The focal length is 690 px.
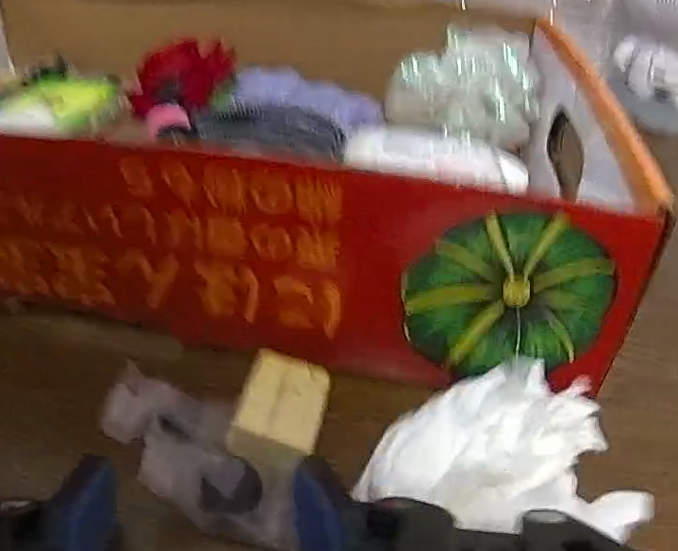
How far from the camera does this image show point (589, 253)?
0.571 feet

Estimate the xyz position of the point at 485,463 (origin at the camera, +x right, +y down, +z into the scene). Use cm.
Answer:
(2.9, 3.5, 13.0)

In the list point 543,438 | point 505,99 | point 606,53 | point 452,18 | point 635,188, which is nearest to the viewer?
point 543,438

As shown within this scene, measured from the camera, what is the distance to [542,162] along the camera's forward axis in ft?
0.995

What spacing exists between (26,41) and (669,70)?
0.424 metres

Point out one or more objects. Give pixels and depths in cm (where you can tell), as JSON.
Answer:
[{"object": "tan block", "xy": [283, 400], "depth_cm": 18.2}, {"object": "clear plastic wrapper", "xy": [203, 475]}, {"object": "crumpled white tissue", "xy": [486, 447], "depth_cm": 13.4}, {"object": "red cardboard box", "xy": [108, 228], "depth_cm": 18.7}]

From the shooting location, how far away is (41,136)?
0.564 ft

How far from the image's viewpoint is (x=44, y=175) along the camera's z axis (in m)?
0.179

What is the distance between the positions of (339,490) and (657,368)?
16.1 centimetres

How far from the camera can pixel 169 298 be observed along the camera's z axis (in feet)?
0.655

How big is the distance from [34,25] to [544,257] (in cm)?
33.9

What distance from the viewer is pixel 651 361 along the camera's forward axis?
9.17 inches

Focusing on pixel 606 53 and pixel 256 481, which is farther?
pixel 606 53

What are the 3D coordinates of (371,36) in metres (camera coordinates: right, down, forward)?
(0.021, -0.128, 0.364)

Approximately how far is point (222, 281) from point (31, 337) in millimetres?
68

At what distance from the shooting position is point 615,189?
20.9 cm

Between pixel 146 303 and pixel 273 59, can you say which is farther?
pixel 273 59

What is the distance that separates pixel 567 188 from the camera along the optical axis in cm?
26.7
